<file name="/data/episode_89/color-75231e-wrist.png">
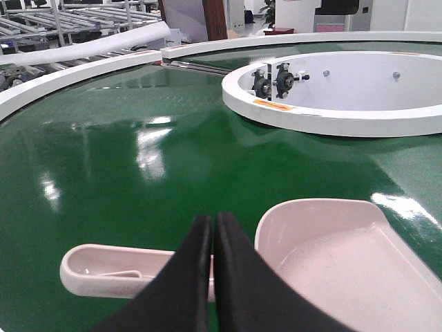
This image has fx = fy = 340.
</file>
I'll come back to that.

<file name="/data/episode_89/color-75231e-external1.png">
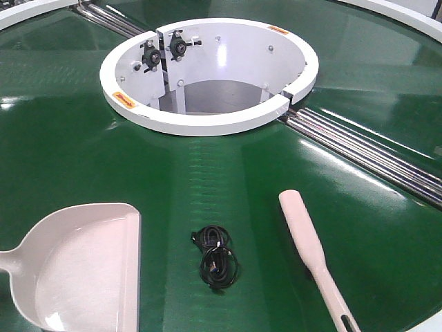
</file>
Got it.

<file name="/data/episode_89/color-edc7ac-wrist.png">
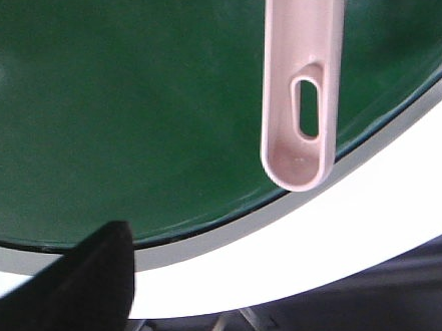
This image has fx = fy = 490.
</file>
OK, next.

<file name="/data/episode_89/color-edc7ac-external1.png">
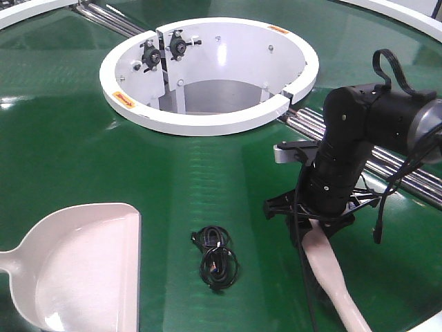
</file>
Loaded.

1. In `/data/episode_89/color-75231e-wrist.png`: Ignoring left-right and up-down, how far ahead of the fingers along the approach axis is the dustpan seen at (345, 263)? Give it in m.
0.152
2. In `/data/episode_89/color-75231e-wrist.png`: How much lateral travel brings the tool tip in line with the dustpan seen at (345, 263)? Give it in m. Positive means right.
0.125
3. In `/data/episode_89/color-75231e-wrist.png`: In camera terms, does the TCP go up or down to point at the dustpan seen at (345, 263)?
down
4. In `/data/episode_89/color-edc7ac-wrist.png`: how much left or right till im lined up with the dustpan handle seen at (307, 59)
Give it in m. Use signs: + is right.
0.006
